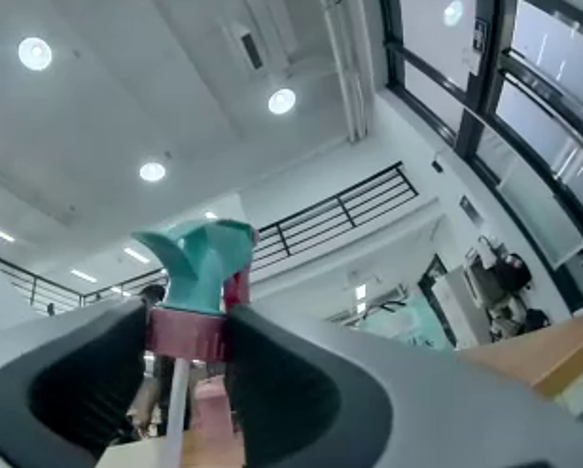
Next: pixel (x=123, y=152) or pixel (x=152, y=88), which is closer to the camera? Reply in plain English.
That's pixel (x=152, y=88).
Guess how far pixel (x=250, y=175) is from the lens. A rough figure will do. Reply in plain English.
561 centimetres, roughly.
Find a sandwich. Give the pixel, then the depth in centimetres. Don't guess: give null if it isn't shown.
null
